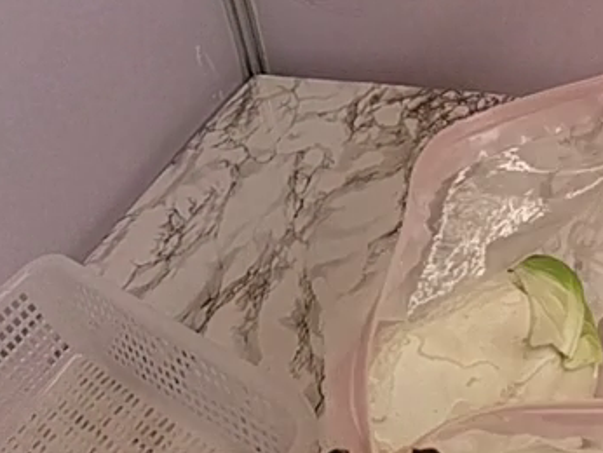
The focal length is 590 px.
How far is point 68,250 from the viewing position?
68.6cm

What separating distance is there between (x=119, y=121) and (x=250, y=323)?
331 mm

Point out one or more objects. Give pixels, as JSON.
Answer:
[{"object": "pinkish zip strip", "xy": [361, 398]}]

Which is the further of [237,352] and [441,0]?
[441,0]

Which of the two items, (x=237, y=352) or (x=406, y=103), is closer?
(x=237, y=352)

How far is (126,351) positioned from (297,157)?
1.130 ft

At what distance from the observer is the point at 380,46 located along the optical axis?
836 mm

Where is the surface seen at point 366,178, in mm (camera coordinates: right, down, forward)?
(77, -56, 689)

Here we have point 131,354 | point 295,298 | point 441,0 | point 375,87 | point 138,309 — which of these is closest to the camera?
point 138,309

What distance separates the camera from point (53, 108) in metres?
0.631

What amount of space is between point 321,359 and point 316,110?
0.414m

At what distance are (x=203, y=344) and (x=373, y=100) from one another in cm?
50.0

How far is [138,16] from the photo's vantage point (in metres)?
0.718

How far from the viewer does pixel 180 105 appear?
0.829 metres

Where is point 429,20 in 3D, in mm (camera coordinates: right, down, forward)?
(176, -288, 772)

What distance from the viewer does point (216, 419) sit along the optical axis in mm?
474

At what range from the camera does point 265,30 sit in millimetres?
912

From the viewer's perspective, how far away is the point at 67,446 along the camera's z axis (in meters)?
0.497
